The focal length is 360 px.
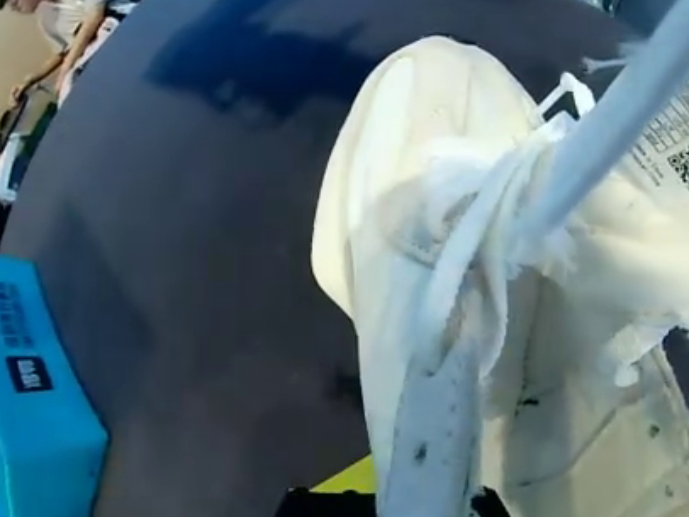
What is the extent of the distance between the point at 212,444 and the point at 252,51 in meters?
0.38

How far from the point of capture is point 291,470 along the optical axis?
224mm

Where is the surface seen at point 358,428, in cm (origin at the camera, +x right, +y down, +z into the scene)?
(0.7, 10.9, 21.4)

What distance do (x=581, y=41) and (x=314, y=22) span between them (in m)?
0.25

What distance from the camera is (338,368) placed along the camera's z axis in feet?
0.75

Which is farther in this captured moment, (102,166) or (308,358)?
(102,166)

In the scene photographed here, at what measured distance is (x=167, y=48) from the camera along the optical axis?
407mm

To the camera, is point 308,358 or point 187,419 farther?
point 187,419

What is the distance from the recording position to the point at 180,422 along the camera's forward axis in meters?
0.26

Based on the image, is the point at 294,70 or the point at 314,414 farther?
the point at 294,70

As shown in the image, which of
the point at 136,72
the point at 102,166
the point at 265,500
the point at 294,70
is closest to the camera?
the point at 265,500

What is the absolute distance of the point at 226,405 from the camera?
251 millimetres

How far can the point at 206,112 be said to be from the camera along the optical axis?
1.079 feet

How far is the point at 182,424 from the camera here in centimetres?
26.3

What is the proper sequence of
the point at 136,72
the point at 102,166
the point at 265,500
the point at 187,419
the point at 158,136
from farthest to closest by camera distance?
the point at 136,72
the point at 102,166
the point at 158,136
the point at 187,419
the point at 265,500

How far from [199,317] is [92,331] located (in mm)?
181

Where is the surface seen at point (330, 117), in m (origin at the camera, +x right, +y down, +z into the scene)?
(-0.014, -0.113, 0.273)

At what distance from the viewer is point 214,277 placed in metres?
0.28

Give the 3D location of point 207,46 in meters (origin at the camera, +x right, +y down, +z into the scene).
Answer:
(-0.174, -0.266, 0.365)

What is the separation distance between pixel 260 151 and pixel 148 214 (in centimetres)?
13.8

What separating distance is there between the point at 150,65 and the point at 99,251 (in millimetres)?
276

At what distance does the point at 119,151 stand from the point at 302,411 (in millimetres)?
386

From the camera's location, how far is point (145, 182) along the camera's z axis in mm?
339
